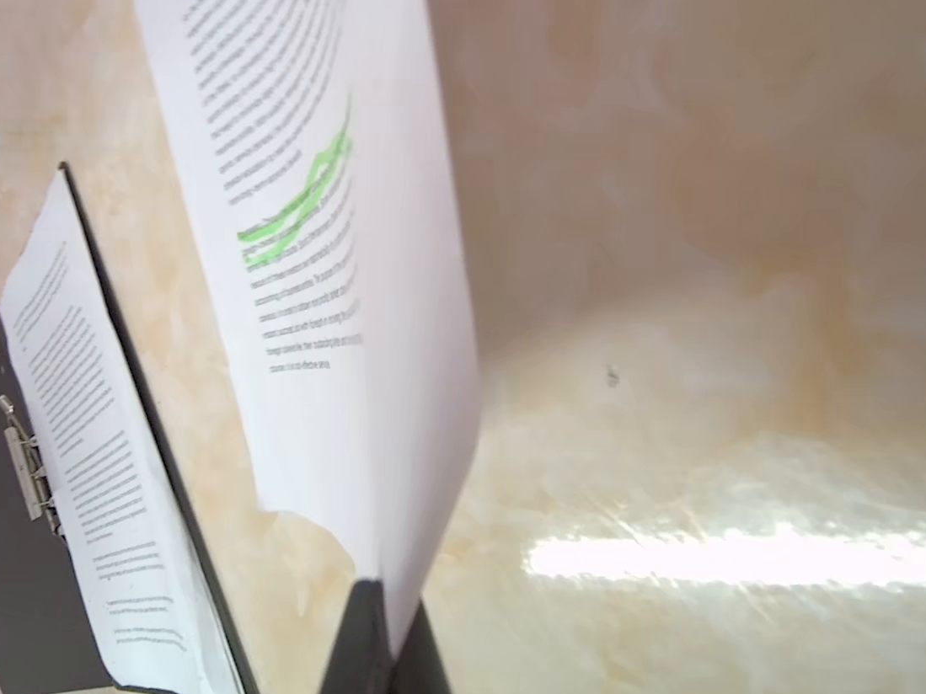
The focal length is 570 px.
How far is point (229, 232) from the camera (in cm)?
22.9
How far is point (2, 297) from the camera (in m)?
0.48
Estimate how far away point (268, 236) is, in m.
0.21
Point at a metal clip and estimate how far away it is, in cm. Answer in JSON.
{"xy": [23, 444], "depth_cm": 46.0}
